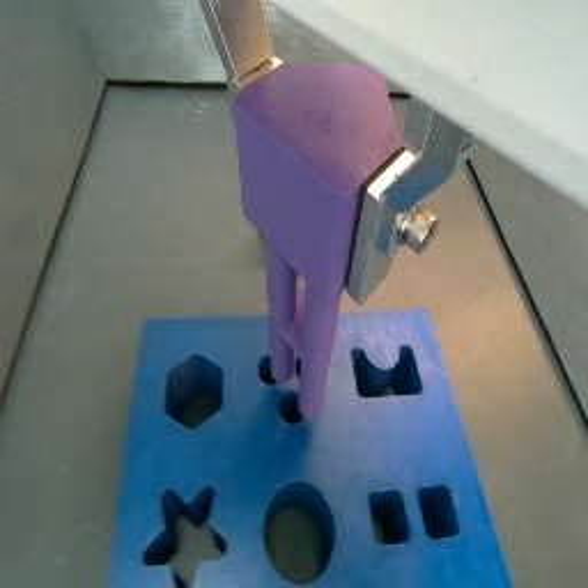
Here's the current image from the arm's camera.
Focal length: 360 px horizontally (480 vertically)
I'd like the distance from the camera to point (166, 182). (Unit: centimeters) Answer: 42.1 centimeters
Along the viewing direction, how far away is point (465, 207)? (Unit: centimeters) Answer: 44.4 centimeters
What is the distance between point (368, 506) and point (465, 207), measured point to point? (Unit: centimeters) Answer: 33.3 centimeters
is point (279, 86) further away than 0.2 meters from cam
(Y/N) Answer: N
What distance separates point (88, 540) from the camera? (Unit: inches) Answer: 9.6 inches
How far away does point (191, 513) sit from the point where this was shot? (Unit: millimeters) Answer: 229 millimeters
